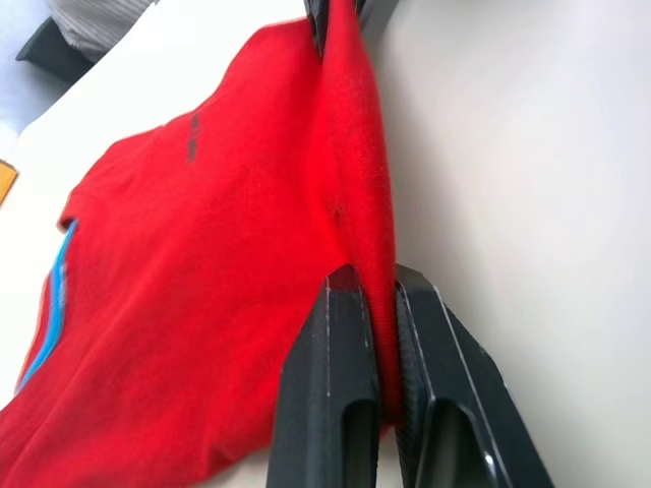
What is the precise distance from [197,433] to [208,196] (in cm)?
7.6

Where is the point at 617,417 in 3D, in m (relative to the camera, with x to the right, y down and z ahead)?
(0.055, 0.033, 0.074)

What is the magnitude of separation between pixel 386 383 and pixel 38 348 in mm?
216

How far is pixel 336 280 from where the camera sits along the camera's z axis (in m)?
0.076

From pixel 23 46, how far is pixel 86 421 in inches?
39.42

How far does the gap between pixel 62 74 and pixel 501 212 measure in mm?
1041

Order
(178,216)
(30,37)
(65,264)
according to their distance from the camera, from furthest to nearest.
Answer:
(30,37) > (65,264) > (178,216)

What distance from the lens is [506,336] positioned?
9.1cm

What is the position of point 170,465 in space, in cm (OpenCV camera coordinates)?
(-4.5, 6.4, 11.4)

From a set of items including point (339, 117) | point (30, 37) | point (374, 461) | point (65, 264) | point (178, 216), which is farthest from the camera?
point (30, 37)

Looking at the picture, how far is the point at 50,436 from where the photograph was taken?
14.5 centimetres

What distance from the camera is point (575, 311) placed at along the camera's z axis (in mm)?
87

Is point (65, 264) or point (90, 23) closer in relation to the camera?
point (65, 264)

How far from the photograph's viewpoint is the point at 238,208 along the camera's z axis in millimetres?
132

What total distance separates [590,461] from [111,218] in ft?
0.724

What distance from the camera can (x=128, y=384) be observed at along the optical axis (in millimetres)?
133

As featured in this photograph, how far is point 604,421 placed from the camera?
0.075m

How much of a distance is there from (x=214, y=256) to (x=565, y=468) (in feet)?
0.345

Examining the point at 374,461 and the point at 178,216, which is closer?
the point at 374,461

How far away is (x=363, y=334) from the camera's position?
6.5 cm

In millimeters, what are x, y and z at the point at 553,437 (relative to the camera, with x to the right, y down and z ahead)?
(45, 38, 77)

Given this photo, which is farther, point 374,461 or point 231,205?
point 231,205

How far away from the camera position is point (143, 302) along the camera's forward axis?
0.454 ft
